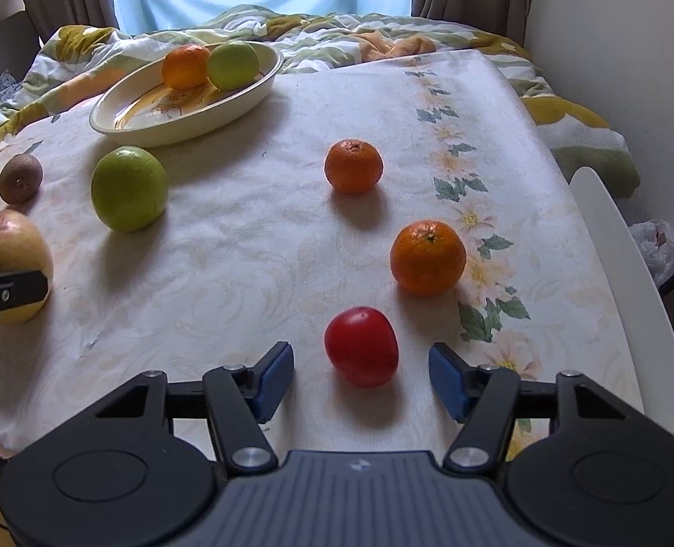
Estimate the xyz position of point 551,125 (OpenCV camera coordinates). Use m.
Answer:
(0.312, -0.217, 0.447)

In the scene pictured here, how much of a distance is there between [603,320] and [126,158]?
0.28 metres

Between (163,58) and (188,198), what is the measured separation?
244 millimetres

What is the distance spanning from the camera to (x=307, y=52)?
2.618 feet

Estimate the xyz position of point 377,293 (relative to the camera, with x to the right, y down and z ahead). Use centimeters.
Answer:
(2.0, 1.0, 18.4)

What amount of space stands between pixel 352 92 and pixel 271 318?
0.787 feet

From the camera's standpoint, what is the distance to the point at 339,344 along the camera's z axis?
0.476ft

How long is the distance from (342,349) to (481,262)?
0.10m

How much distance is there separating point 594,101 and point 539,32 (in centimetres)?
41.5

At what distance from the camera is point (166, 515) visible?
0.04 metres

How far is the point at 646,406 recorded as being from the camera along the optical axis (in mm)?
121

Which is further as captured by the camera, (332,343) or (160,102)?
(160,102)

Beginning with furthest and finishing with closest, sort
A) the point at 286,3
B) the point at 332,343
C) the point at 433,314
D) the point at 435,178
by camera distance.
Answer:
the point at 286,3 → the point at 435,178 → the point at 433,314 → the point at 332,343

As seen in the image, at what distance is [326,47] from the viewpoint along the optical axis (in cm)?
70.6

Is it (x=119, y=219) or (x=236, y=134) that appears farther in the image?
(x=236, y=134)

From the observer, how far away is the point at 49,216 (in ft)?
0.78

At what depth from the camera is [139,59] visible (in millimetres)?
773

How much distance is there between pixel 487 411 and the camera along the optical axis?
7.2 centimetres

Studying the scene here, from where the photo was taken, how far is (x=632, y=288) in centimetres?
14.4

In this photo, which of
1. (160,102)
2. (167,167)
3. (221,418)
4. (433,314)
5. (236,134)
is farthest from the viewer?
(160,102)

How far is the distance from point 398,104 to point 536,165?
134mm

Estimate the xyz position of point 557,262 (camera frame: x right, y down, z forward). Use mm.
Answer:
(123, -6, 181)

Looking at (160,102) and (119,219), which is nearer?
(119,219)
